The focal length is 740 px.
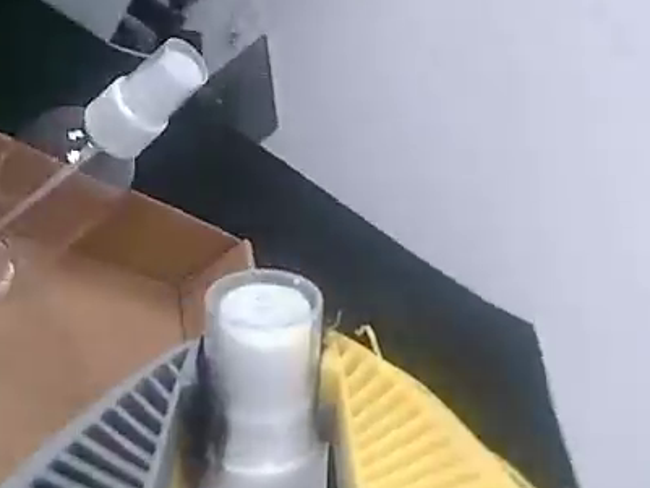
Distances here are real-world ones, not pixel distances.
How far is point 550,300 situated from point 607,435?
139mm

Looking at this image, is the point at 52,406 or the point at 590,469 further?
the point at 590,469

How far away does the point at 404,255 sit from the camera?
0.649 metres

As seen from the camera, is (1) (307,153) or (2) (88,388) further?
(1) (307,153)

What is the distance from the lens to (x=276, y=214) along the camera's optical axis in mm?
526

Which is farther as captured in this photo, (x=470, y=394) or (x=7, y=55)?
(x=470, y=394)

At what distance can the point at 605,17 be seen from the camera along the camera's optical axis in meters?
0.778

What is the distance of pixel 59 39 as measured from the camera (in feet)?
1.464

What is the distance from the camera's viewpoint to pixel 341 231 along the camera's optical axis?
58.5cm

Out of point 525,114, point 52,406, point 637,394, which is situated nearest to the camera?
point 52,406

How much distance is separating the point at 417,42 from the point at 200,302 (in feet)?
2.268

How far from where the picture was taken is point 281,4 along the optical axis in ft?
3.986

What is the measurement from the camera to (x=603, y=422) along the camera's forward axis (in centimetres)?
68.9

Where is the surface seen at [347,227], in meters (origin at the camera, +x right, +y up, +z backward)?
(0.018, 0.013, -0.598)

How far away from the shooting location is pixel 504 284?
790 mm

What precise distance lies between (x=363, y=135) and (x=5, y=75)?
65.7cm

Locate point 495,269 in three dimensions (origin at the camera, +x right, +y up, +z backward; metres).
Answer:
(0.185, -0.028, -0.803)

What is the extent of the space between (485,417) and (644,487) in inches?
6.78

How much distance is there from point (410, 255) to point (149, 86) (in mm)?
437

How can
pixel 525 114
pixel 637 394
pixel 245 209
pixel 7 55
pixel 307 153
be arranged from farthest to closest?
pixel 307 153 → pixel 525 114 → pixel 637 394 → pixel 245 209 → pixel 7 55

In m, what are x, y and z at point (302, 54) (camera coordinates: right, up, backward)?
(-0.036, 0.296, -1.148)

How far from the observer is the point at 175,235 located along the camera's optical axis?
0.368m

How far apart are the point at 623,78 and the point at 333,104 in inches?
17.11
